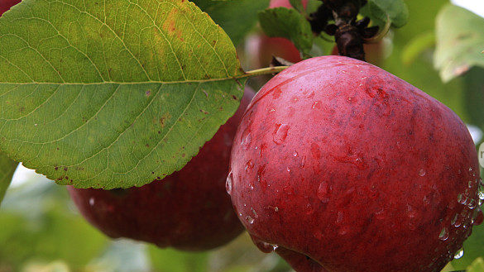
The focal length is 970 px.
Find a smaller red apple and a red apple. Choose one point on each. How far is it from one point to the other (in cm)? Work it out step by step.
Smaller red apple: at (174, 200), depth ≈ 36.4 cm
Red apple: at (354, 180), depth ≈ 28.3 cm
Offset in the image plane ≈ 6.6 cm
Depth offset = 36.4 - 28.3 = 8.1 cm
Distance = sqrt(offset in the image plane^2 + depth offset^2) = sqrt(6.6^2 + 8.1^2) = 10.4 cm
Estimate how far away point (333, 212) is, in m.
0.285
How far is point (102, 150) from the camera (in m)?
0.308
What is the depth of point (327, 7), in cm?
34.6
